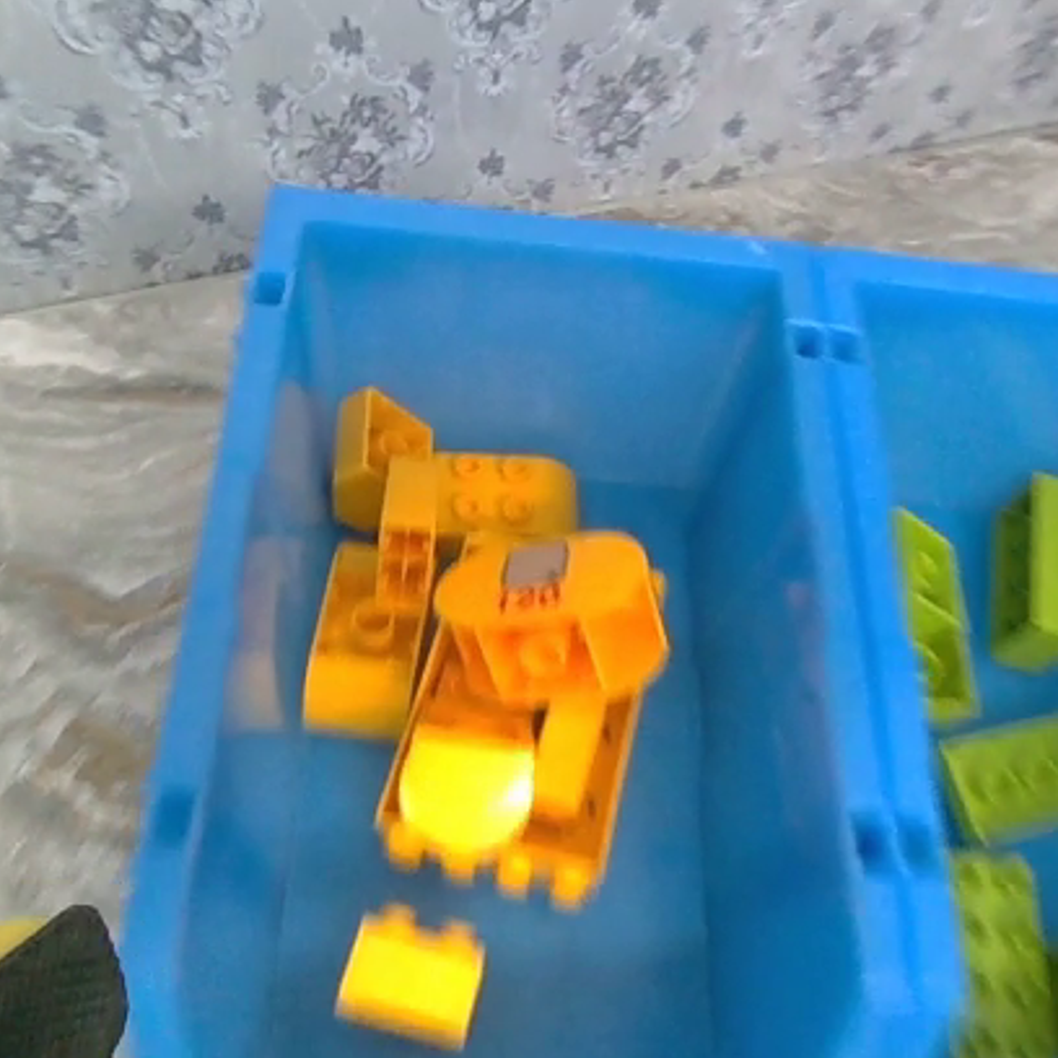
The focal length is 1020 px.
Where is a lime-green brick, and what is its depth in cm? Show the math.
Position in the image: (1030, 776)
Edge pixels: (1025, 722), (1051, 828)
Apparent span = √((1051 - 1025)² + (828 - 722)²) = 109 px
Physical span ≈ 3.5 cm
Distance from the camera = focal length · physical span / apparent span = 1020 · 3.5 / 109 = 32.8 cm
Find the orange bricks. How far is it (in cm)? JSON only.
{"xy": [512, 685], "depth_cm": 29.2}
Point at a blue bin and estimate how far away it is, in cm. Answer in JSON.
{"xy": [525, 245], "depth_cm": 27.5}
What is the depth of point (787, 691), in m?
0.259
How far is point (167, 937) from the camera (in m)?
0.186
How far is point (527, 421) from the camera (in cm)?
34.0
